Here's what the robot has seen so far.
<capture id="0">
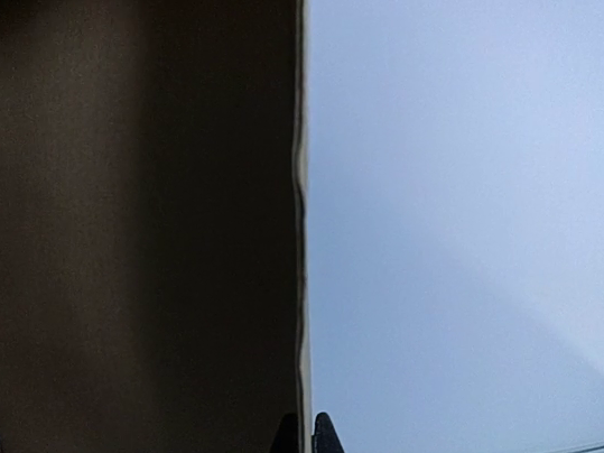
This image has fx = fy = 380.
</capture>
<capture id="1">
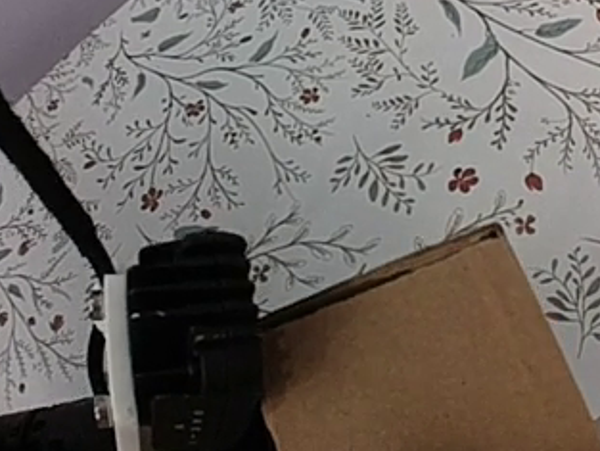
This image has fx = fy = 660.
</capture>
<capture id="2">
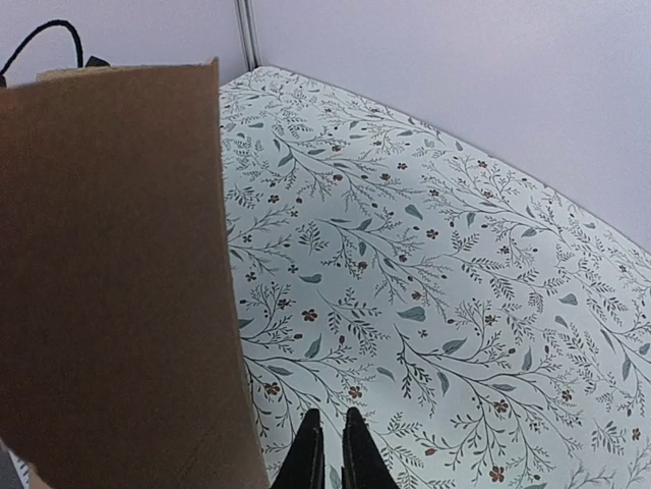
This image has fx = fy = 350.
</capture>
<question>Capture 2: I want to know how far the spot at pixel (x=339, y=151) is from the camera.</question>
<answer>22.6 in</answer>
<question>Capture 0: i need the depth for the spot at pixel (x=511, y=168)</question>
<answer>20.0 in</answer>
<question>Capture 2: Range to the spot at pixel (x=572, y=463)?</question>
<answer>10.3 in</answer>
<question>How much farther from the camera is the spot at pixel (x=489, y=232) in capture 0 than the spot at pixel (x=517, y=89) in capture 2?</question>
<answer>3.2 in</answer>
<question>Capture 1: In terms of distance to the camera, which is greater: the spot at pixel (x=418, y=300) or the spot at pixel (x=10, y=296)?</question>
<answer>The spot at pixel (x=10, y=296)</answer>
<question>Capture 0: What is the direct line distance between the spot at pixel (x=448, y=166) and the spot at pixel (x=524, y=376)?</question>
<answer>15.6 in</answer>
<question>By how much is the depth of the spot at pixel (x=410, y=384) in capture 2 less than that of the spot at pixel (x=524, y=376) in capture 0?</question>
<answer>8.6 in</answer>
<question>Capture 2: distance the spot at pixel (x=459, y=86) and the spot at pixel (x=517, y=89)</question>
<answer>4.1 in</answer>
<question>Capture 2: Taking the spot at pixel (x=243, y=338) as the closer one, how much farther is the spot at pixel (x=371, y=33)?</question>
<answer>7.1 in</answer>
